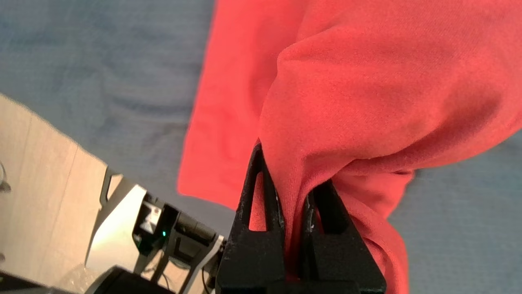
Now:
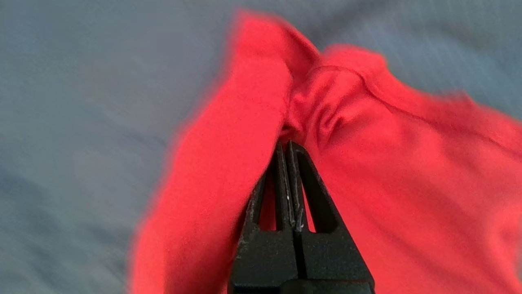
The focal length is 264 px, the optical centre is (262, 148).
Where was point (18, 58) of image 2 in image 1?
out of view
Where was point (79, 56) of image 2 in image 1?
out of view
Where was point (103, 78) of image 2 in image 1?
out of view
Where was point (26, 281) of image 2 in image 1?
[94, 73]
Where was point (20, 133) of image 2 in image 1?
out of view
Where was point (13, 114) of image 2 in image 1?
out of view
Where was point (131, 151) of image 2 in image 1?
out of view
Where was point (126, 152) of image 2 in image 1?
out of view
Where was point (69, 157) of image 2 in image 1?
out of view
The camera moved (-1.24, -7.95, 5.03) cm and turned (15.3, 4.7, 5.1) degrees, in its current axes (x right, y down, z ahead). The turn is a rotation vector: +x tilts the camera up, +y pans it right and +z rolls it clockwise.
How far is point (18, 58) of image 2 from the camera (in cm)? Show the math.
Match in image 1: out of view, so can't triangulate
Depth by eye ≈ 14.9 cm
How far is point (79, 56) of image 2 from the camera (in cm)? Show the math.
Match in image 1: out of view, so can't triangulate
Depth by eye ≈ 14.4 cm
